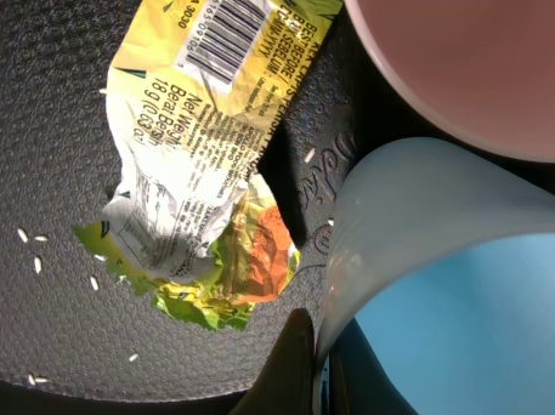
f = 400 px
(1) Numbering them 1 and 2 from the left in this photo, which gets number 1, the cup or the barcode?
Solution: The barcode.
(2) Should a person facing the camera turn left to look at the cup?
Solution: Yes.
